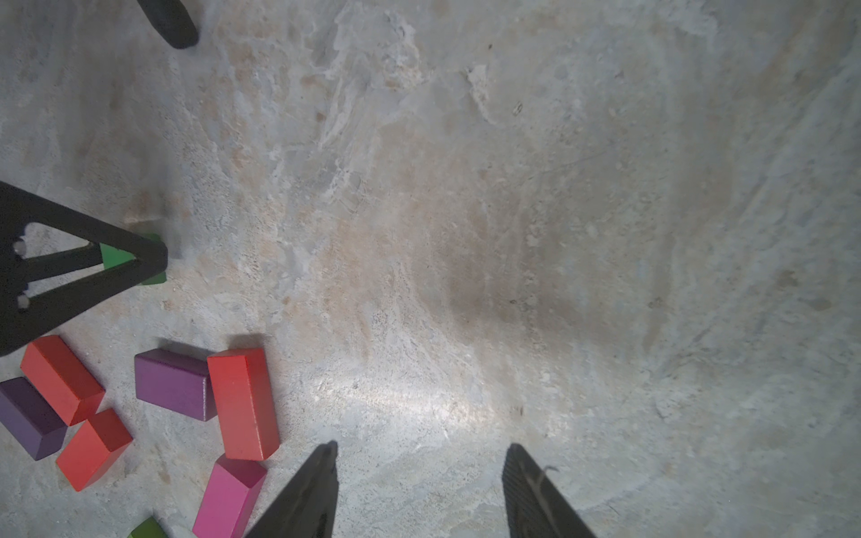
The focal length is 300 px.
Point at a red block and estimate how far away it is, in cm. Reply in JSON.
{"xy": [237, 366], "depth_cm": 17.3}
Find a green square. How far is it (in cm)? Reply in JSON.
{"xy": [115, 258], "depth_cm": 17.7}
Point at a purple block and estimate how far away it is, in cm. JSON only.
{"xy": [171, 378], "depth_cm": 18.9}
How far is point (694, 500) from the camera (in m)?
0.131
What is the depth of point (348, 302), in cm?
16.6
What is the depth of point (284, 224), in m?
0.172
